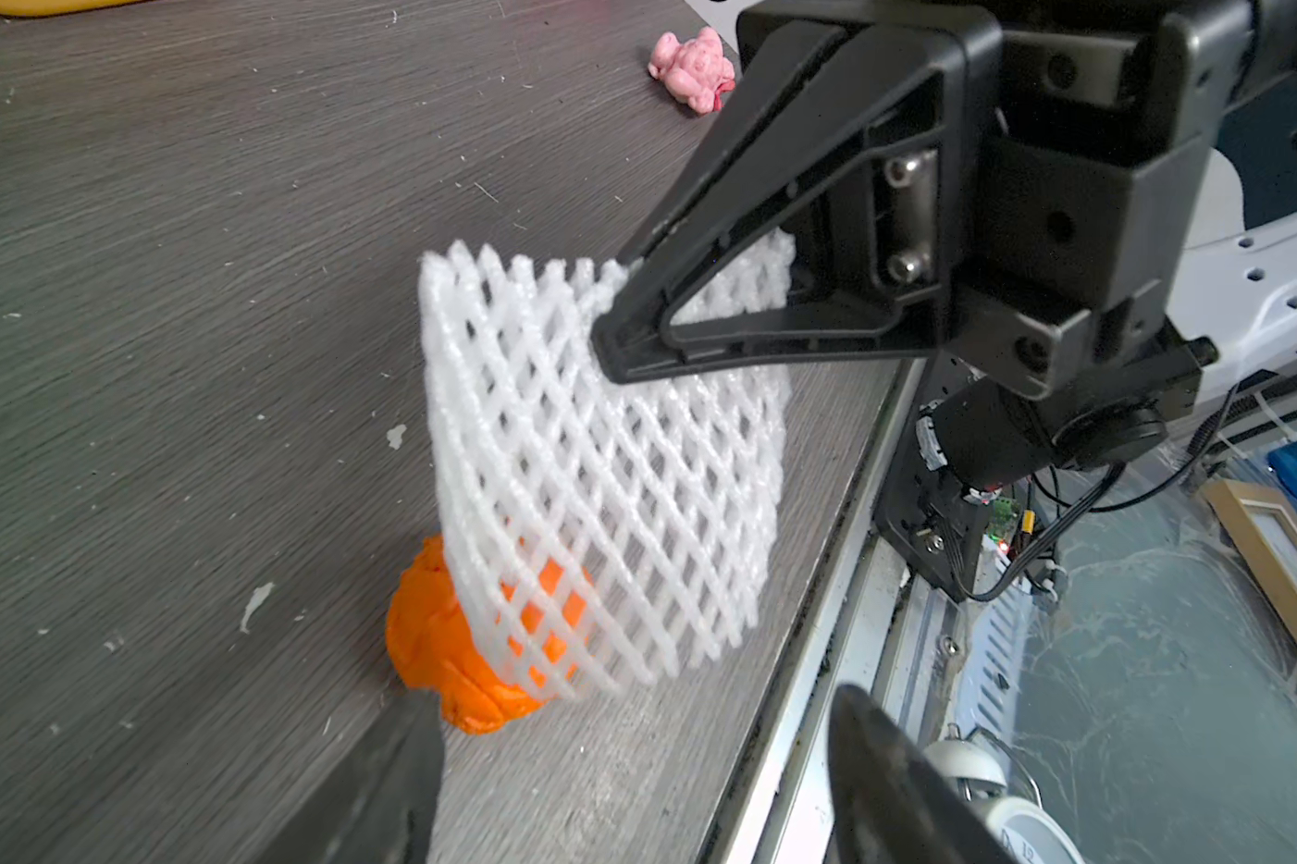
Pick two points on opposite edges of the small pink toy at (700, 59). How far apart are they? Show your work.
True size ≈ 6.0 cm
Edge pixels: (670, 93), (720, 39)
Size in the image = √((720 − 670)² + (93 − 39)²) = 74 px
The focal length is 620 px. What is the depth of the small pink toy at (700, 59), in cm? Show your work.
Distance from the camera = focal length × true size ÷ size in the image = 620 × 6.0 ÷ 74 = 50.3 cm
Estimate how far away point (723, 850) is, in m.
0.241
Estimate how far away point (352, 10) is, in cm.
37.9
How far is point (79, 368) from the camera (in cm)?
21.5
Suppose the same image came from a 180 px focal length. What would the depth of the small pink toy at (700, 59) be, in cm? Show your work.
Distance from the camera = focal length × true size ÷ size in the image = 180 × 6.0 ÷ 74 = 14.6 cm
